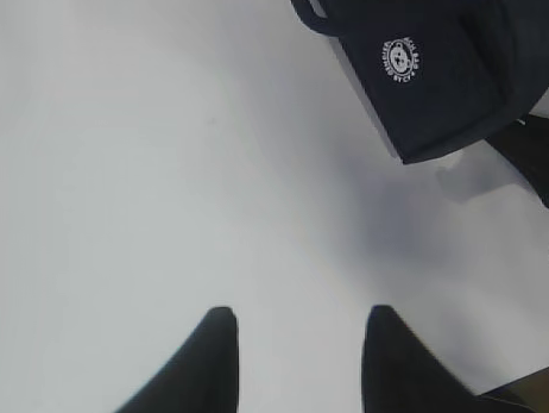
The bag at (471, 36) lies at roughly 36 centimetres from the camera.
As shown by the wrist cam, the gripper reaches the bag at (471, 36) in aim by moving up.
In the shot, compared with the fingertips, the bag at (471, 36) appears higher.
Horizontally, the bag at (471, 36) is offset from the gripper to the right.
